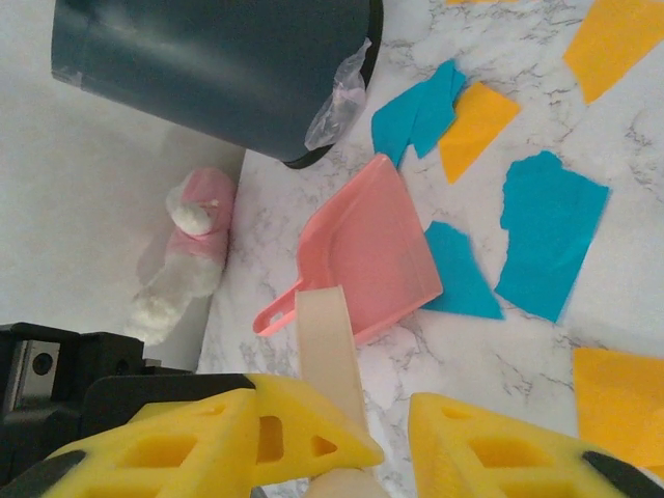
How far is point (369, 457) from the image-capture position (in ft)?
0.315

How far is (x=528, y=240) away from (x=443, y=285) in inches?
2.64

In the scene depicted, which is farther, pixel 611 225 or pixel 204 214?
pixel 204 214

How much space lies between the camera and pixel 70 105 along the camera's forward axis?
62.6 cm

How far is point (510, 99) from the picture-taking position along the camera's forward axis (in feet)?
0.871

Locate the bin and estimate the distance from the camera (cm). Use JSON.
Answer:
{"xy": [208, 62], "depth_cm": 35.9}

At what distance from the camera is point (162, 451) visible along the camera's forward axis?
0.236 feet

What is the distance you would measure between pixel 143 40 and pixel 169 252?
1.159 ft

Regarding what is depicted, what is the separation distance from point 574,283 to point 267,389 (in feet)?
0.593

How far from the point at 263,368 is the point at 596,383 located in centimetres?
37.1

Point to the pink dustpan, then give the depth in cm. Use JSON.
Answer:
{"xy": [368, 249], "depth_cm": 36.0}

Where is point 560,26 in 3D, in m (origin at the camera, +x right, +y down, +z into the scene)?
(0.138, -0.137, 0.244)

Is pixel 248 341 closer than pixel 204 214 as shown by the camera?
Yes

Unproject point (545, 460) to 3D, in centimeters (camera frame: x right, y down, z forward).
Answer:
(3.3, 3.2, 6.3)

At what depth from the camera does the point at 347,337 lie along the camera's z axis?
0.571 ft

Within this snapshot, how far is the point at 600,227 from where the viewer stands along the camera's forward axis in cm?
20.5

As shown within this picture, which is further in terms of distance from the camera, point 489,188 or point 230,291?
point 230,291

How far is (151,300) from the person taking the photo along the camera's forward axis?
1.811 feet

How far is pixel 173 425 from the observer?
0.072 m
